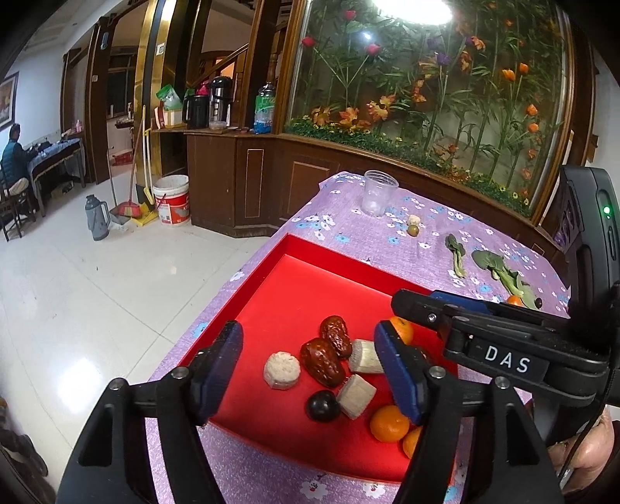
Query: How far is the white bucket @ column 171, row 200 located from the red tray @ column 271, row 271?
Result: A string stretched from the white bucket @ column 171, row 200 to the red tray @ column 271, row 271 would measure 63.9 in.
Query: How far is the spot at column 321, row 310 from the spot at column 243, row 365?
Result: The spot at column 321, row 310 and the spot at column 243, row 365 sit about 4.2 in from each other.
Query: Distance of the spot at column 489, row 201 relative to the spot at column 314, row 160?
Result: In the real scene, the spot at column 314, row 160 and the spot at column 489, row 201 are separated by 42.9 in, point to point.
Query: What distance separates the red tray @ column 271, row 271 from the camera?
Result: The camera depth at the red tray @ column 271, row 271 is 11.3 in.
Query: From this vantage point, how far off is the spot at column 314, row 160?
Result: The photo places the spot at column 314, row 160 at a depth of 51.9 in.
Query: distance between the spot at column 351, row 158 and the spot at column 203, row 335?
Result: Straight-line distance, the spot at column 351, row 158 to the spot at column 203, row 335: 50.9 in.
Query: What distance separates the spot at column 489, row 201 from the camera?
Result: Seen from the camera, the spot at column 489, row 201 lies at a depth of 42.8 in.
